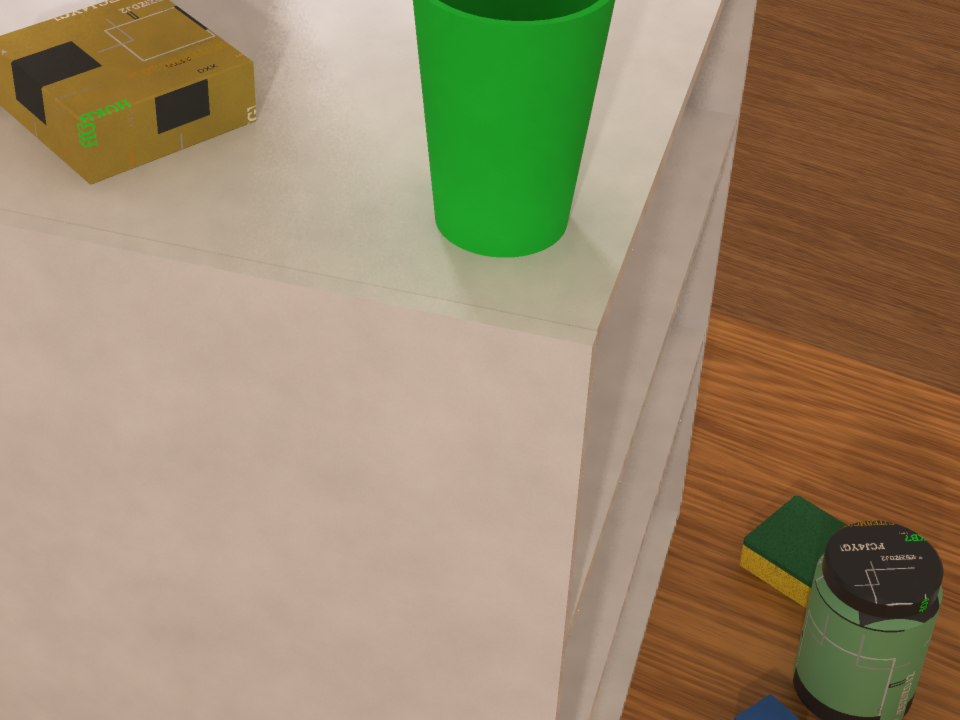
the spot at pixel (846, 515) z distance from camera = 50 inches
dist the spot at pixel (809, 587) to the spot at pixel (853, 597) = 5 inches
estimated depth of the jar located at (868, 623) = 42 inches
